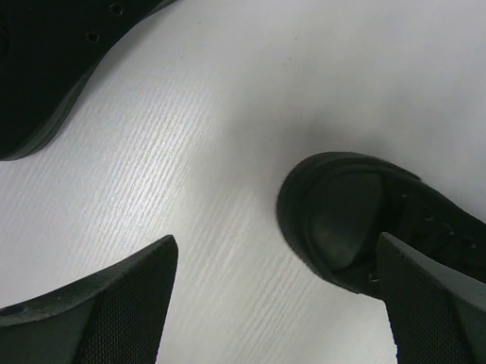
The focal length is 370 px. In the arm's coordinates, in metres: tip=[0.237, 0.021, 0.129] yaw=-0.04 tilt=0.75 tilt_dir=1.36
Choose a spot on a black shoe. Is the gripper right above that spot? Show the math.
Black shoe: at (53, 20)
Going straight down, the gripper lands at: (249, 199)
Offset right in the picture: about -0.099 m
Offset up in the picture: about 0.099 m
Picture right, in the arm's axes = (cos(yaw), sin(yaw)) = (cos(-0.04), sin(-0.04)) = (0.999, -0.040)
Picture up, in the arm's axes = (-sin(yaw), cos(yaw)) = (0.040, 0.999)
Move = offset right * picture right + offset up * picture up = -0.099 * (0.999, -0.040) + 0.099 * (0.040, 0.999) = (-0.095, 0.103) m
New position = tip + move = (0.237, 0.021) + (-0.095, 0.103) = (0.142, 0.124) m
Length of the move = sqrt((-0.095)^2 + 0.103^2) = 0.140 m
Lined up (within 0.02 m)? 0.140 >= 0.02, so no
